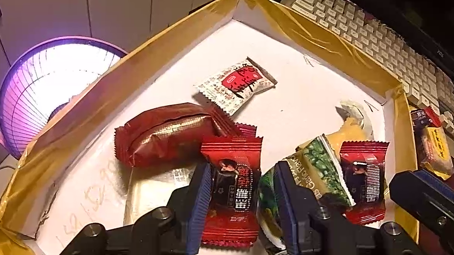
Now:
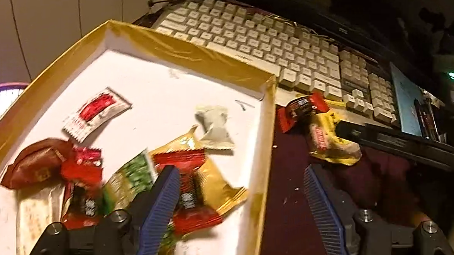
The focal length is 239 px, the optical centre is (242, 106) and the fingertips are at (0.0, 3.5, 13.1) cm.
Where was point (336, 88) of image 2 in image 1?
[435, 107]
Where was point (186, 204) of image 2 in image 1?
[368, 198]
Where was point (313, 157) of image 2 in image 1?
[425, 167]
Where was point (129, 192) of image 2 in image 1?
[321, 182]
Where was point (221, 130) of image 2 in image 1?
[369, 127]
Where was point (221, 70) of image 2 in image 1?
[356, 68]
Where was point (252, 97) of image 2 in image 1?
[375, 101]
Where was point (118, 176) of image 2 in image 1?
[293, 162]
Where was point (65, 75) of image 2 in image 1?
[190, 38]
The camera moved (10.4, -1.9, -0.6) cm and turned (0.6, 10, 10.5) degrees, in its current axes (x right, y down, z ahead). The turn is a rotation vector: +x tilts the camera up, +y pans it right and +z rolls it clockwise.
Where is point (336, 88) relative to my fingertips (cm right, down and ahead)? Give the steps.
Match in image 1: (435, 107)
Lens distortion: too large to triangulate
Depth: about 33.2 cm
Right of the camera: about 13.8 cm
Down from the camera: about -2.6 cm
Offset = (right, down, depth) - fingertips = (13.8, -2.6, 33.2) - (0.0, 3.5, 13.1) = (13.8, -6.1, 20.1) cm
Between the fingers? no
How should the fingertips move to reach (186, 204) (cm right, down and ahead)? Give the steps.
Match in image 1: (368, 198)
Lens distortion: too large to triangulate
Depth: about 14.7 cm
Right of the camera: about -3.8 cm
Down from the camera: about 6.5 cm
Offset = (right, down, depth) - fingertips = (-3.8, 6.5, 14.7) - (0.0, 3.5, 13.1) = (-3.8, 3.0, 1.6) cm
Between the fingers? no
